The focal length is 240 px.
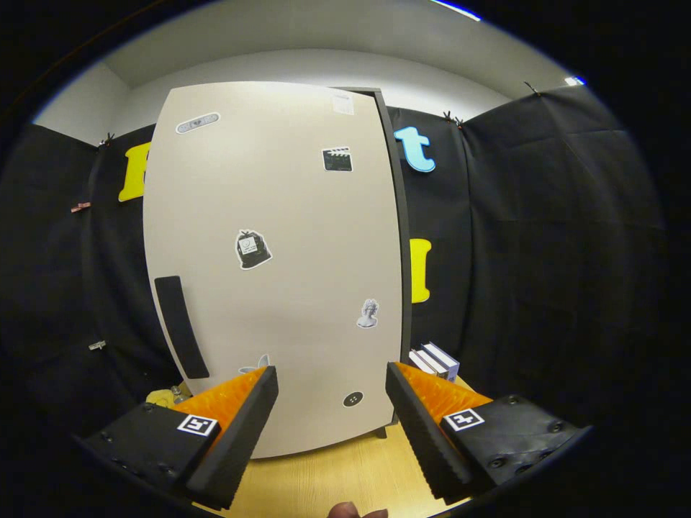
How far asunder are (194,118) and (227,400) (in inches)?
12.94

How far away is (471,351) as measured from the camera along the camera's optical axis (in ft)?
3.080

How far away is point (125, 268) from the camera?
0.615m

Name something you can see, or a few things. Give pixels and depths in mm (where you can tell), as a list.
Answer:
- dark vertical handle (181, 327): 200 mm
- cabinet (273, 266): 254 mm
- person (350, 511)

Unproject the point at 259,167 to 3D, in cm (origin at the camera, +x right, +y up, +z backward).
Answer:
(-9.7, 12.3, -24.1)

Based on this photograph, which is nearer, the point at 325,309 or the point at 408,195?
the point at 325,309

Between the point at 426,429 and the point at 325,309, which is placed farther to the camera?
the point at 325,309

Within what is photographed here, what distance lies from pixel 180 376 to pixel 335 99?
3.675ft

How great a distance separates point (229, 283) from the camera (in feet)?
0.756

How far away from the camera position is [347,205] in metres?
0.295

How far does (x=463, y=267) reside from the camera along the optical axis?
0.959m

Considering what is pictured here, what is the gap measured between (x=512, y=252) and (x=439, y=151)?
598 millimetres

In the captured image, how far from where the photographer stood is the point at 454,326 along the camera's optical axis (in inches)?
38.16

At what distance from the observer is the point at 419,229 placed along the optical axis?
2.967ft

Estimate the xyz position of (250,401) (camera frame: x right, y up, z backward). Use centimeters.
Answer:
(-4.6, -8.1, -9.0)

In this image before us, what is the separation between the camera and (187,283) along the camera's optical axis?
208mm

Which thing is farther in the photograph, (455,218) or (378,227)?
(455,218)

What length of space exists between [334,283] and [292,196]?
0.430ft
